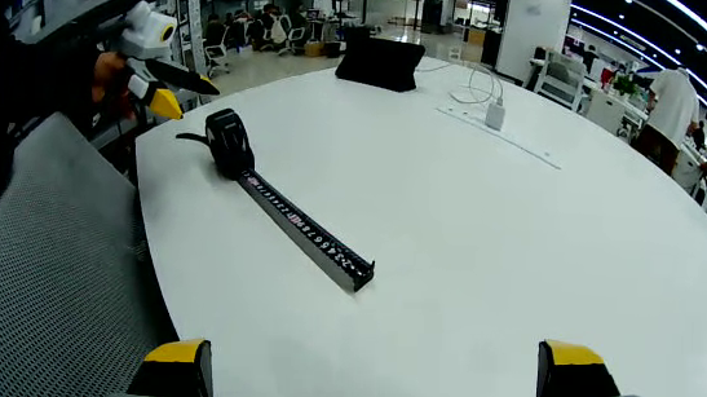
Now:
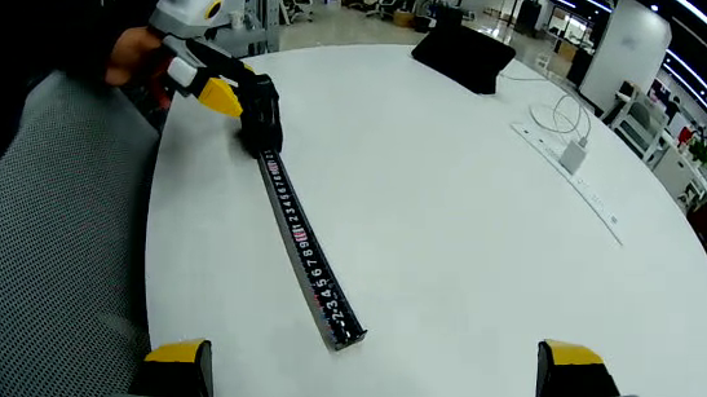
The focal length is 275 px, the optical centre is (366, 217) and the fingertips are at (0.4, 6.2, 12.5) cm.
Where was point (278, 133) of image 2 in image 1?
[249, 153]
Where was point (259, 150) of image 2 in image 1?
[236, 172]
